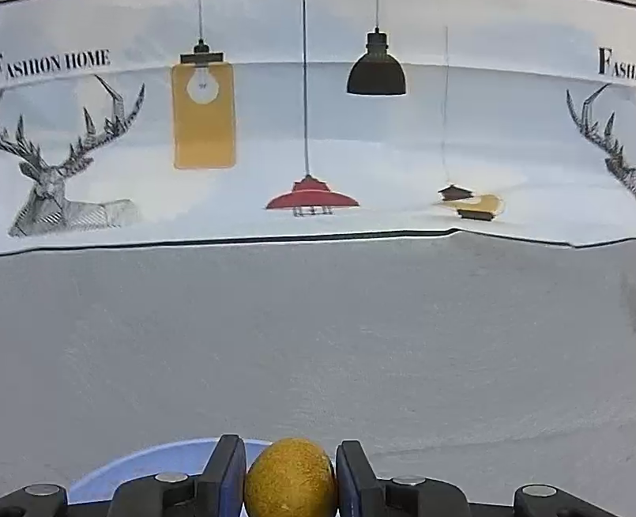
Comparing the small yellow-brown round fruit seen at (290, 488) with point (359, 417), the nearer to the camera is the small yellow-brown round fruit seen at (290, 488).
Point (250, 167) is at a depth of 58 cm.
The range from the camera to point (58, 288) is 43 cm.
From where the picture was taken, point (71, 360) is about 37 cm away.
The range from the camera to point (587, 32) is 55 cm.
